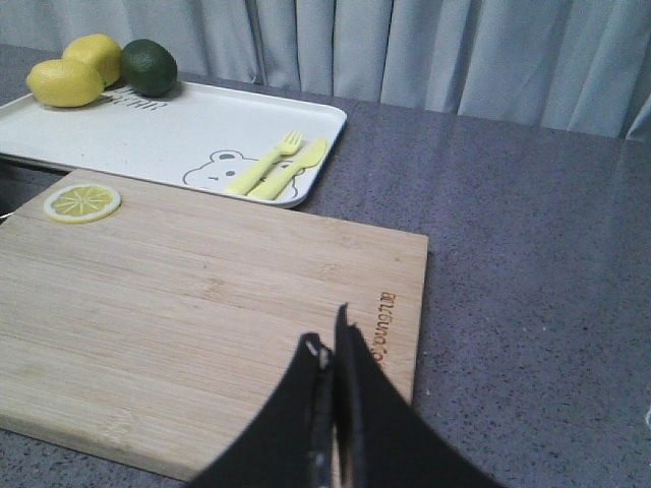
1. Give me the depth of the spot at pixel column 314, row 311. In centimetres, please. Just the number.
33.5
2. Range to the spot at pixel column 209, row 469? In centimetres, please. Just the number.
6.6
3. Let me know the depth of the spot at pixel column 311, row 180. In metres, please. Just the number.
0.493
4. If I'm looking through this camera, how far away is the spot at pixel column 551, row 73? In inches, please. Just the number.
26.3
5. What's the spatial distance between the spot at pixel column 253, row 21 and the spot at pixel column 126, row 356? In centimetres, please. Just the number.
56.2
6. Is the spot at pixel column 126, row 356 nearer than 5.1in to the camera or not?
No.
